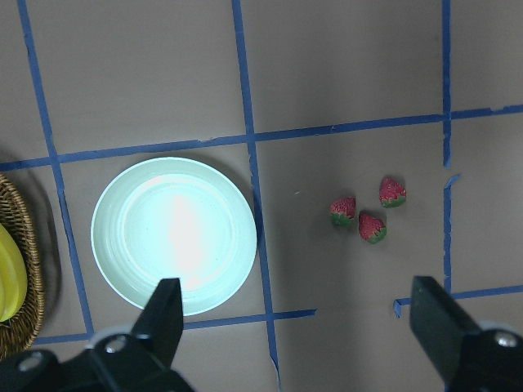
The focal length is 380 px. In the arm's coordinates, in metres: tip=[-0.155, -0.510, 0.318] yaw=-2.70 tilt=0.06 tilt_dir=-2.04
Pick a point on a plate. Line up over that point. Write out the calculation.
Plate: pixel (172, 218)
Spot straight below the gripper: (272, 182)
Offset right in the image ≈ -0.123 m
Offset up in the image ≈ -0.041 m
Image right, in the arm's axes = (cos(yaw), sin(yaw)) = (cos(-2.70), sin(-2.70)) = (-0.904, -0.427)
Image up, in the arm's axes = (-sin(yaw), cos(yaw)) = (0.427, -0.904)
Move = offset right × image right + offset up × image up = -0.123 × (-0.904, -0.427) + (-0.041) × (0.427, -0.904) = (0.094, 0.090) m
Target = tip + move = (-0.155, -0.510) + (0.094, 0.090) = (-0.061, -0.420) m
Length of the move = √(0.094² + 0.090²) = 0.130 m
Already lined up (within 0.02 m)? 0.130 ≥ 0.02, so no
